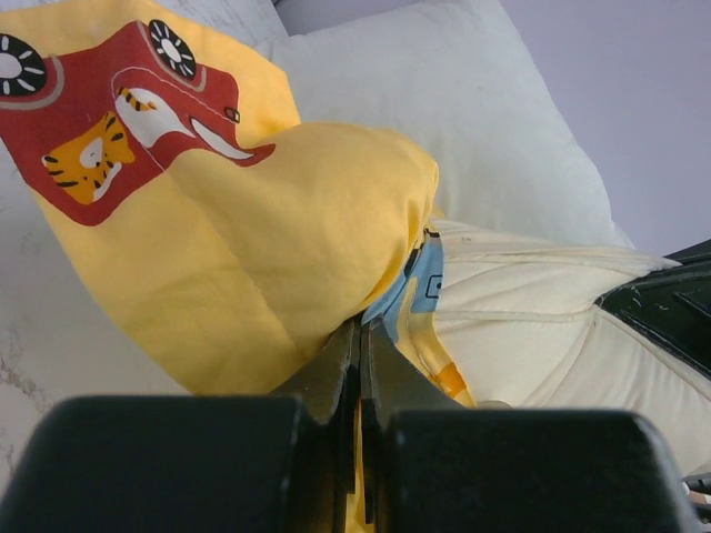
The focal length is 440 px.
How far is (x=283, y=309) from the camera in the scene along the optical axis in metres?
0.13

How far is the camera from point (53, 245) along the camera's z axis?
259 mm

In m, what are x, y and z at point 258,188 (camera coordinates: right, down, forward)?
(-0.029, -0.022, 0.122)

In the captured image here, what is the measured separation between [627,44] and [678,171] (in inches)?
6.99

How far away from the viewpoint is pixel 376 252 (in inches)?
4.91

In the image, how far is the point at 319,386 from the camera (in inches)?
3.07

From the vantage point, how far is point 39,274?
0.25 metres

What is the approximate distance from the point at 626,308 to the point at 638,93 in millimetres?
486

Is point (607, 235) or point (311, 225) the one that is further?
point (607, 235)

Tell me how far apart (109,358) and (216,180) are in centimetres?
19.4

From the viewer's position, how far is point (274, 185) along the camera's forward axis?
123mm

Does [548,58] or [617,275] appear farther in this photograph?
[548,58]

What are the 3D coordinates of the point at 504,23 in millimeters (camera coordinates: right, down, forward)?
(172, -294, 519)

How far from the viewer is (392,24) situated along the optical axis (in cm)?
49.6

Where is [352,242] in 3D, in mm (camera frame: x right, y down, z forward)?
(-2, -7, 122)

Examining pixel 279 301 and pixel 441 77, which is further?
pixel 441 77

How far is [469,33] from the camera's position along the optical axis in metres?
0.50

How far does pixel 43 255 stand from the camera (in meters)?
0.25

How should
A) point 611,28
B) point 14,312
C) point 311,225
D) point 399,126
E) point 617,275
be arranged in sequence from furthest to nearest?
point 611,28, point 399,126, point 14,312, point 617,275, point 311,225

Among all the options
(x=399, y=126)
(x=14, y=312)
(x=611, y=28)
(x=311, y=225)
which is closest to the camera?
(x=311, y=225)

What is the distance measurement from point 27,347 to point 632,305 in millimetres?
311

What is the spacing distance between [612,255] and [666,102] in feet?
1.57

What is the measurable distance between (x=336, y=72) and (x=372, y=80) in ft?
0.15
